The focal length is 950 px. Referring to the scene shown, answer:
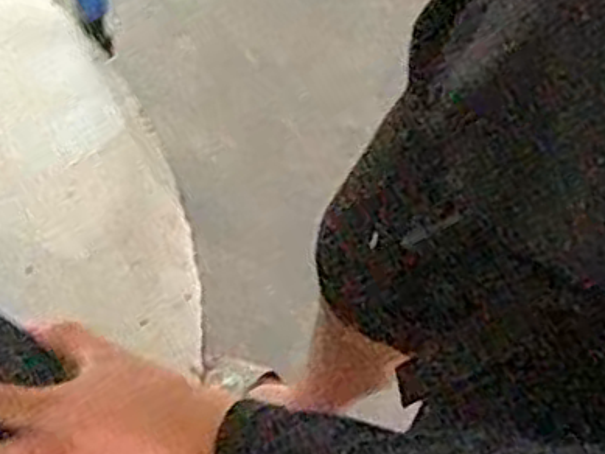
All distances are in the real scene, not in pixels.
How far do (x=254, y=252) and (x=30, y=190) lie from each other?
0.99 m

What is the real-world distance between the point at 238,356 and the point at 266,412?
1.03m

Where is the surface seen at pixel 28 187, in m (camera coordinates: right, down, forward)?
(-0.186, -0.027, 0.628)

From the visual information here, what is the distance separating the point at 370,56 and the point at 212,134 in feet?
1.14

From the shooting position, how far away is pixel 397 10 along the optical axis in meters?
1.94

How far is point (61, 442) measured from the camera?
1.605ft

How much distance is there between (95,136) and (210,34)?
4.177 feet

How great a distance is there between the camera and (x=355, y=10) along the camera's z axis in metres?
1.93

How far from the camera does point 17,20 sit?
2.306 ft

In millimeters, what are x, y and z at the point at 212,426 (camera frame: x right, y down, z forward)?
(-49, 108, 508)

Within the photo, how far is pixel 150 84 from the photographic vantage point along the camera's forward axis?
71.86 inches

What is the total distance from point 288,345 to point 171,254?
3.117 feet

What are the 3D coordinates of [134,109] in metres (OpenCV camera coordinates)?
(-0.122, -0.084, 0.676)

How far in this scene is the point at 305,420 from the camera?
1.652 ft

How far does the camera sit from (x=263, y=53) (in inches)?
74.23

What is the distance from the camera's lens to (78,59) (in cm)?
69.6

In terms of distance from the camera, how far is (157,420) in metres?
0.50
